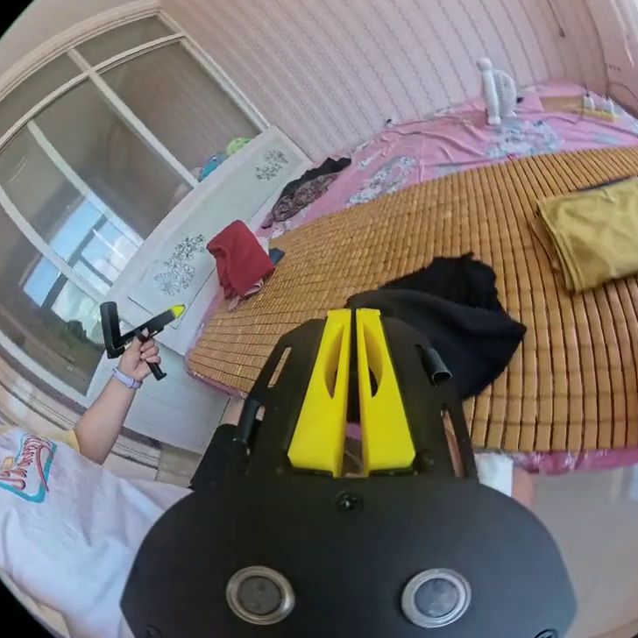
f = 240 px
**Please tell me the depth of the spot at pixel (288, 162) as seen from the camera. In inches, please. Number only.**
70.9

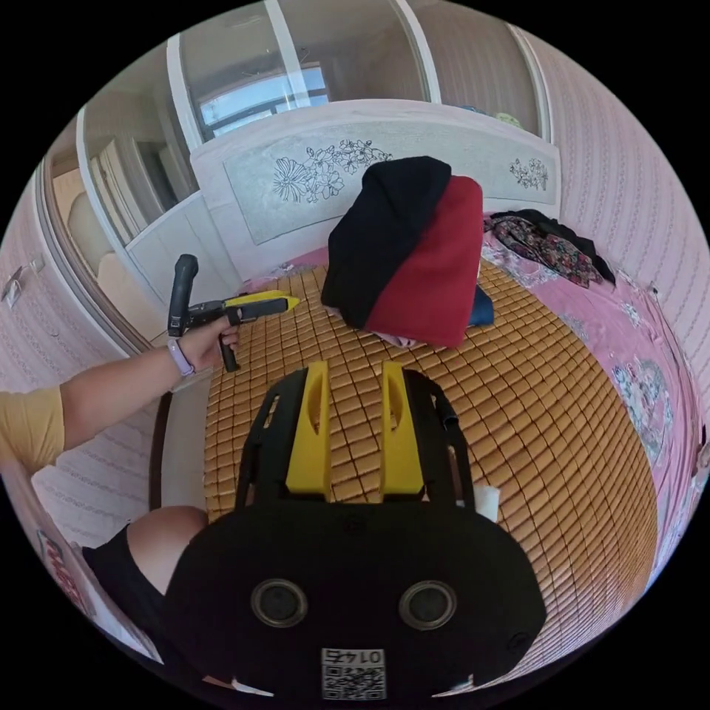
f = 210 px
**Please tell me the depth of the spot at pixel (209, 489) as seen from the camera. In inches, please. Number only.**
10.0

